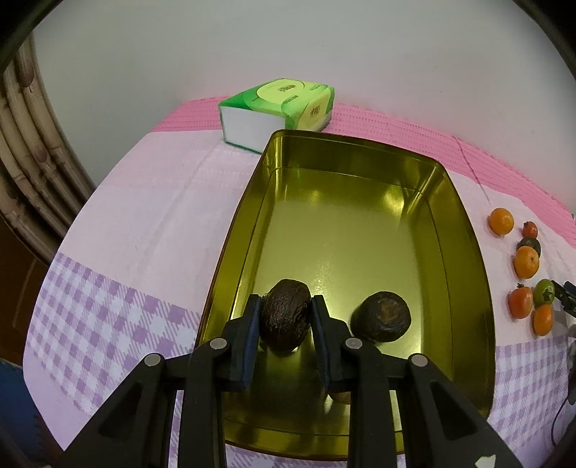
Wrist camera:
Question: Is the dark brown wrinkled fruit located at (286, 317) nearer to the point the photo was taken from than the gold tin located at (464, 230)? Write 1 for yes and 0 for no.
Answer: 1

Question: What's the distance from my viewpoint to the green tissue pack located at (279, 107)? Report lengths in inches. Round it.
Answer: The camera is separated from the green tissue pack located at (279, 107) by 8 inches.

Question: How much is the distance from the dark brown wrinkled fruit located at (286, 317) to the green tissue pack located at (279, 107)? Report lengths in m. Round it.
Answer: Measured in 3D, the distance from the dark brown wrinkled fruit located at (286, 317) to the green tissue pack located at (279, 107) is 0.20 meters.

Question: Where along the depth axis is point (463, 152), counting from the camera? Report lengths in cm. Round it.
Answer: Along the camera's viewing axis, point (463, 152) is 29 centimeters out.

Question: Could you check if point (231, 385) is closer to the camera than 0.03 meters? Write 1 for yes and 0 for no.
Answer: 0

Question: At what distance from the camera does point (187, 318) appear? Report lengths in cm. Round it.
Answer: The distance between the lens and point (187, 318) is 14 centimeters.

